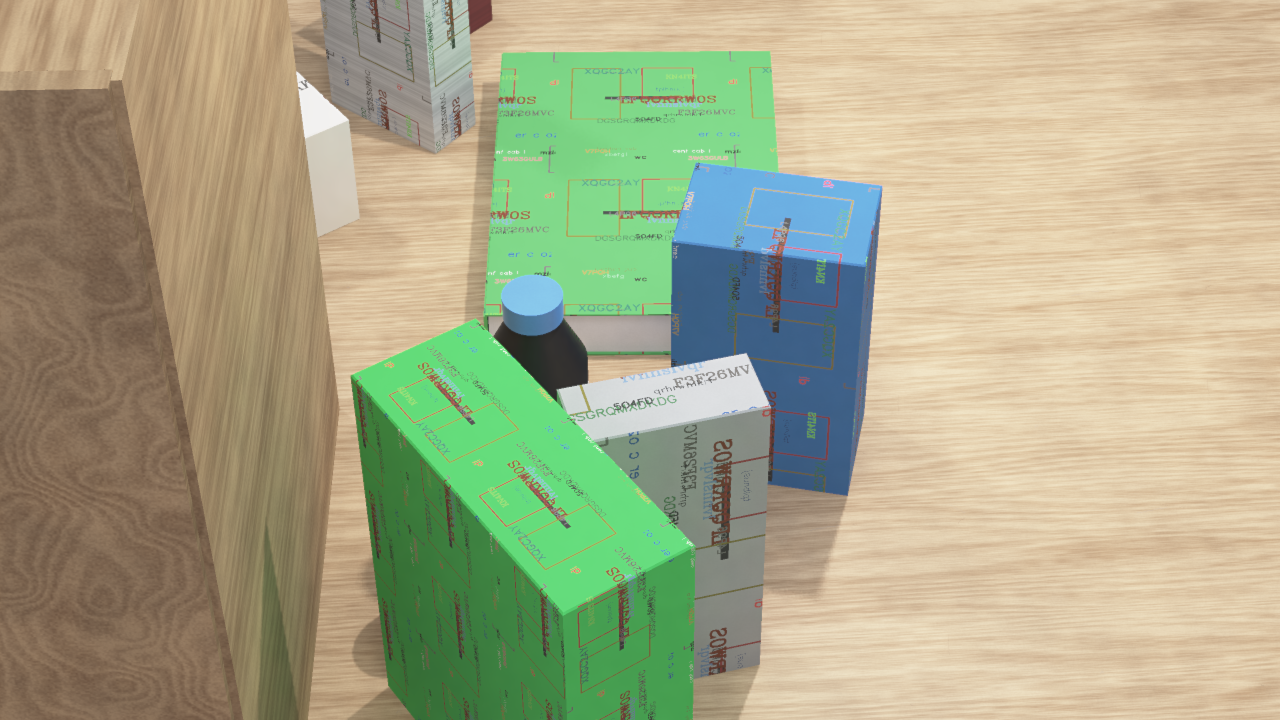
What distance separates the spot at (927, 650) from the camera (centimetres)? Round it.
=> 118
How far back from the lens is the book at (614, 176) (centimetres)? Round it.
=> 140
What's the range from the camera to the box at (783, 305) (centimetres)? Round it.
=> 117
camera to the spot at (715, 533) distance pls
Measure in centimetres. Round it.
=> 110
